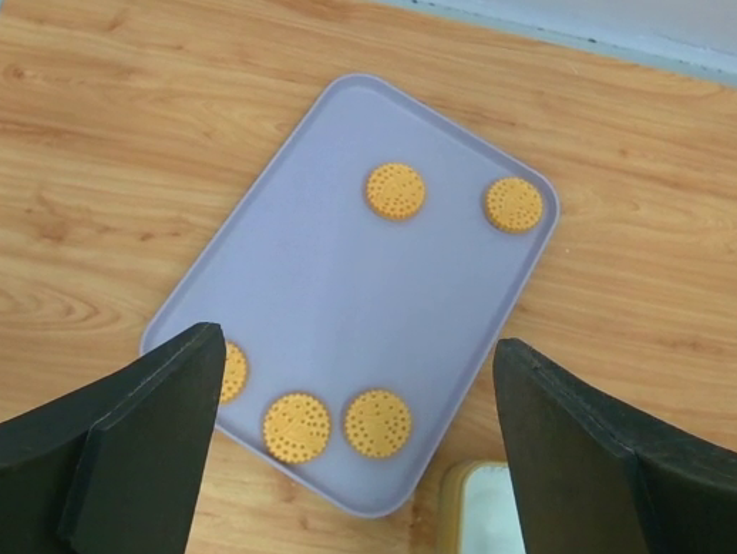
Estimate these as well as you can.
Q: Suppose a hand presses on the camera-view left side of the cookie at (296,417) and shoves it sideways; will the cookie go away from the gripper or toward the gripper? Return JSON.
A: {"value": "toward the gripper"}
Q: Gripper shoves the cookie sideways, camera view: which way does it go, left or right? Return JSON.
A: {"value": "left"}
